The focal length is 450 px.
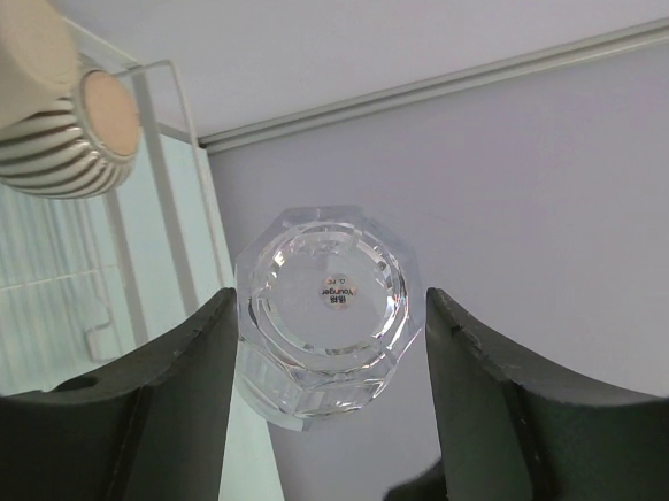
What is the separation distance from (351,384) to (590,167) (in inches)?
29.27

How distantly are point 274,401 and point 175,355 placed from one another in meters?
0.066

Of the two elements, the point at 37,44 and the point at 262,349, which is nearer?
the point at 262,349

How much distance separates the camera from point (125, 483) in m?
0.066

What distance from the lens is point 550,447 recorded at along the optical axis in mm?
56

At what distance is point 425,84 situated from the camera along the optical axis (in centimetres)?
74.7

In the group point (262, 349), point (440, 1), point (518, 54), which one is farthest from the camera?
point (518, 54)

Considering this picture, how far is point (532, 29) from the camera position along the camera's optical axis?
0.609m

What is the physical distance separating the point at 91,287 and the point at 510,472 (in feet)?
1.451

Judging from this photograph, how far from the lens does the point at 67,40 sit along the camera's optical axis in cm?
23.6

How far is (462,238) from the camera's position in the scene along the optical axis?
77.7 cm

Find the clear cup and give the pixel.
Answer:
(328, 309)

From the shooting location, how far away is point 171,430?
0.078 meters

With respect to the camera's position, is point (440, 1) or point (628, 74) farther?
point (628, 74)

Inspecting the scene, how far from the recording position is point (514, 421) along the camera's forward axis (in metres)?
0.066

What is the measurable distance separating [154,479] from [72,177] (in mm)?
275

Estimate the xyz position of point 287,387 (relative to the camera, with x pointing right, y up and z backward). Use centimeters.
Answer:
(-1.5, -4.4, -14.5)

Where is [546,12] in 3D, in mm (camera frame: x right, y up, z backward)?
(270, 304, -559)
